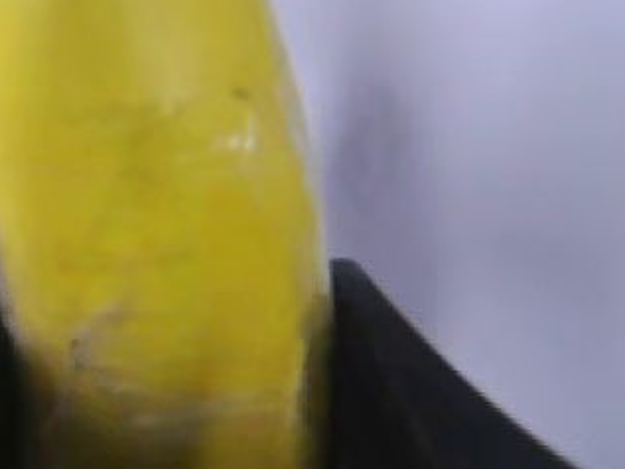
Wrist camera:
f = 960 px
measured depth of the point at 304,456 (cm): 10.1
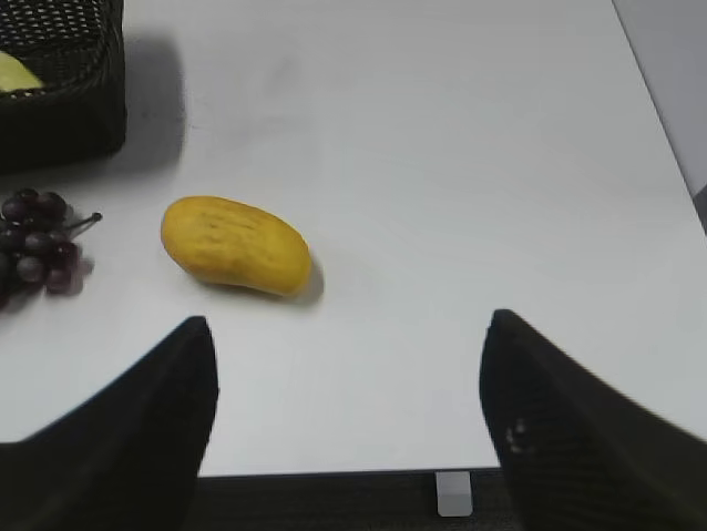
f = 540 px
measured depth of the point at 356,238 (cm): 42.2
